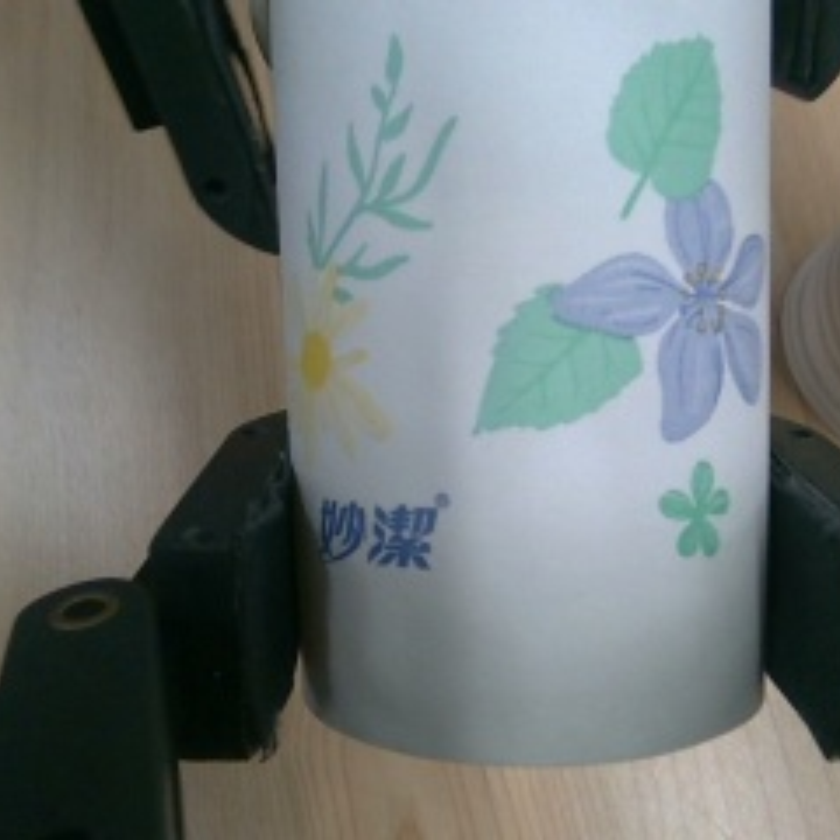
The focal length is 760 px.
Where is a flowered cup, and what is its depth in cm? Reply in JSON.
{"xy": [519, 141], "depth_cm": 6.3}
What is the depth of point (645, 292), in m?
0.068
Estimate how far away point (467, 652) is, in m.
0.069
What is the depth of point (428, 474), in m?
0.070
